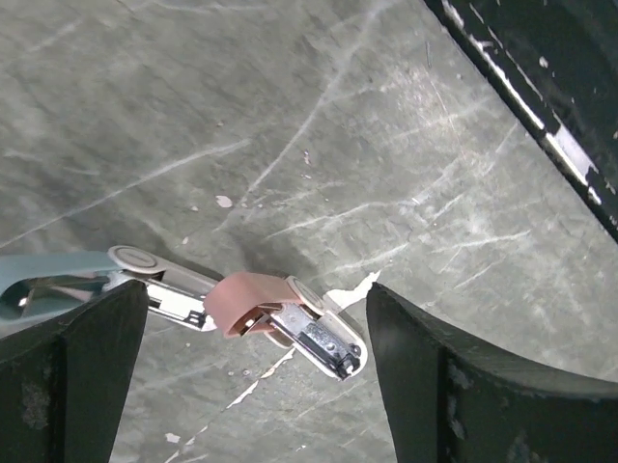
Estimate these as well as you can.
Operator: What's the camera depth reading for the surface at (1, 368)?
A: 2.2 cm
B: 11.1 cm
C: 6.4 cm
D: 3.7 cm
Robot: C
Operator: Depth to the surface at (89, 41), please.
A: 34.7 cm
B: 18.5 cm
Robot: B
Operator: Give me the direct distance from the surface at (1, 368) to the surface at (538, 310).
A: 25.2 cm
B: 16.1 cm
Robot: A
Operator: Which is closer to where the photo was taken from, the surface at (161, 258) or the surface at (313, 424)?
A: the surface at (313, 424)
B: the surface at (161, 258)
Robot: B
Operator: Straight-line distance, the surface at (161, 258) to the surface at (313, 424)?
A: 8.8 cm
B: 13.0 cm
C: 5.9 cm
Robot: B
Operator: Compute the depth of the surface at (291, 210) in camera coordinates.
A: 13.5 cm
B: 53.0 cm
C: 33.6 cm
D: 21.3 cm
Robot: D
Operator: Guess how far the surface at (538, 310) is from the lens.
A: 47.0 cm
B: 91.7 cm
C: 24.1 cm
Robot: C
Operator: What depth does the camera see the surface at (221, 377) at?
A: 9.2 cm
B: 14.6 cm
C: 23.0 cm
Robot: C
